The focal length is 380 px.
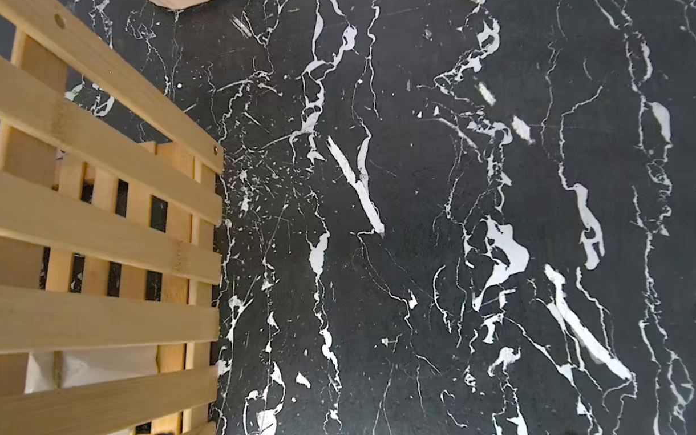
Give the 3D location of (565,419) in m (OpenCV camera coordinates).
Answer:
(0.127, 0.110, 0.213)

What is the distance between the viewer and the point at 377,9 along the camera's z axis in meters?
0.308

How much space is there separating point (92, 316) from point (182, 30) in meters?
0.259

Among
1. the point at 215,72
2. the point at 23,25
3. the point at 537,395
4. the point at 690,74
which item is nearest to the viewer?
the point at 23,25

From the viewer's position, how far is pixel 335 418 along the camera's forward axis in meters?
0.241

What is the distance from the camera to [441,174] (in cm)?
26.5

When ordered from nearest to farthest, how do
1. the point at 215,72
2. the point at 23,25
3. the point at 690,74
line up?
the point at 23,25
the point at 690,74
the point at 215,72

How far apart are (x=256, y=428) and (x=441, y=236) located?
0.557ft

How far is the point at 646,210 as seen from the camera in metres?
0.230

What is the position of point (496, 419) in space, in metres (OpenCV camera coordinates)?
(0.089, 0.113, 0.221)

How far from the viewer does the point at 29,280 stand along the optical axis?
15.5 cm

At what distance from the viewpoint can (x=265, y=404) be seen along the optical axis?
9.94 inches

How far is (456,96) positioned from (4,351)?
27.2 cm

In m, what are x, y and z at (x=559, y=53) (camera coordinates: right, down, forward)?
(0.150, -0.107, 0.267)

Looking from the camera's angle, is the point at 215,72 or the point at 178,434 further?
the point at 215,72

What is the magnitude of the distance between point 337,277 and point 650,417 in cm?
20.0

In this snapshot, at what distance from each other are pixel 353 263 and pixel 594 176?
0.166 m

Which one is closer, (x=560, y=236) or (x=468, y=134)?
(x=560, y=236)

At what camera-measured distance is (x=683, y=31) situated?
0.826 feet

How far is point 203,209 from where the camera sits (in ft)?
0.873

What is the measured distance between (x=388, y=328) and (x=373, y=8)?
9.07 inches

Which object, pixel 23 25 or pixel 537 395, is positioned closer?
pixel 23 25

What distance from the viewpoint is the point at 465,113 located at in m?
0.272
